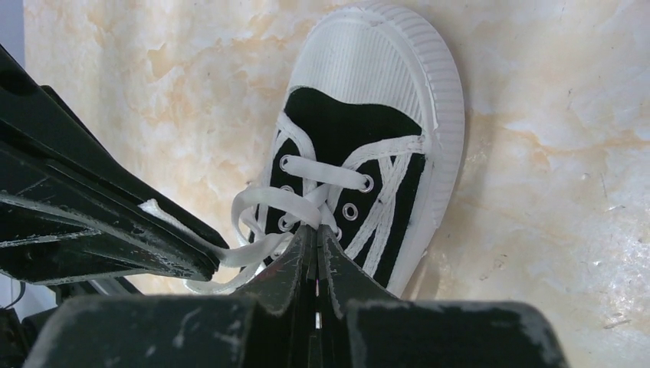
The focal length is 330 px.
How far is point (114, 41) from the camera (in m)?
0.336
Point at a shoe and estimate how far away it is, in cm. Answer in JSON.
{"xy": [359, 172], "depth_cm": 15.5}
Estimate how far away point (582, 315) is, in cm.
14.9
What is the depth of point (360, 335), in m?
0.032
